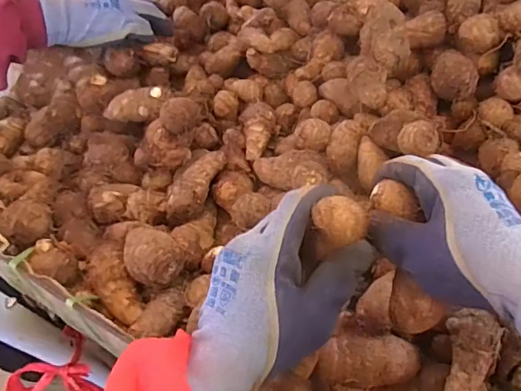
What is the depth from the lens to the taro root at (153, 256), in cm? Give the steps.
Edges: (153, 227), (153, 287)
Actual size parallel to the image plane: about 5.8 cm
Size in the image = 287 - 227 = 60 px
Focal length: about 480 px
Depth = focal length * actual size / size in the image = 480 * 5.8 / 60 = 46.4 cm
